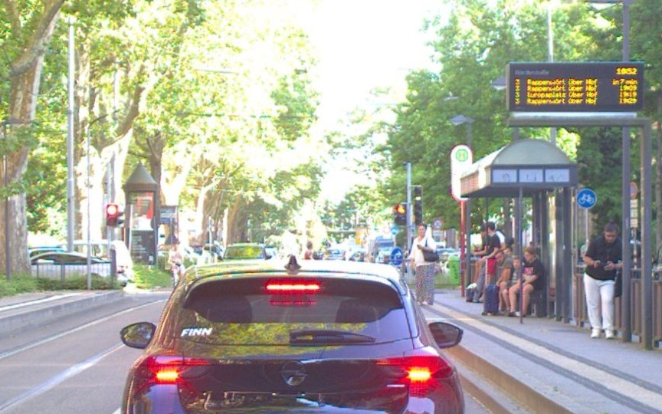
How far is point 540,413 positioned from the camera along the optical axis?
71.4 feet

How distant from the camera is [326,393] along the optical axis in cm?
1220

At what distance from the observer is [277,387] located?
477 inches

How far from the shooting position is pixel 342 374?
40.0 feet

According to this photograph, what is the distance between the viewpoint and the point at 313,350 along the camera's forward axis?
1223 cm
